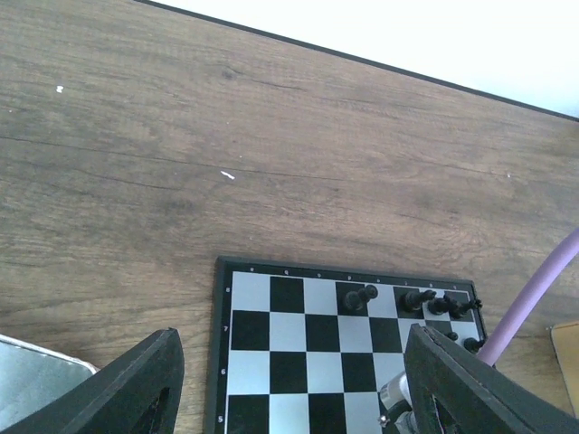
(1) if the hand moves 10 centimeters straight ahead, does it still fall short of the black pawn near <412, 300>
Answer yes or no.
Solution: yes
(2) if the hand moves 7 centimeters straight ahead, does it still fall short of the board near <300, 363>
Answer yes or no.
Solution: yes
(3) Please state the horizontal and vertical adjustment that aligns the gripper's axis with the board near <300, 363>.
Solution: 0.6 centimeters right, 15.7 centimeters down
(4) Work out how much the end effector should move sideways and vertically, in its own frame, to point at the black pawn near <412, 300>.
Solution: 11.5 centimeters right, 14.2 centimeters down
